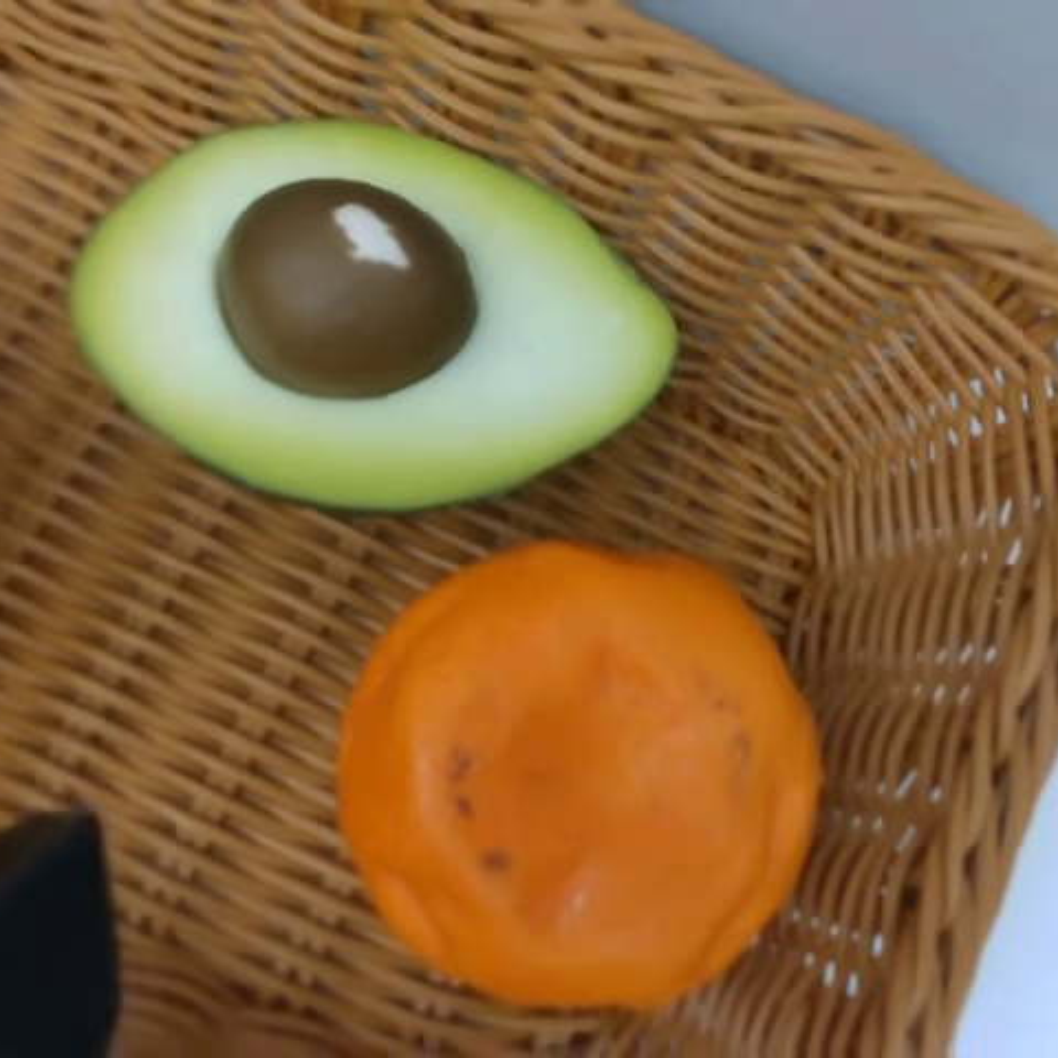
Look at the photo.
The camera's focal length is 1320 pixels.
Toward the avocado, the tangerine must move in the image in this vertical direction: up.
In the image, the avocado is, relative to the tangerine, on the left.
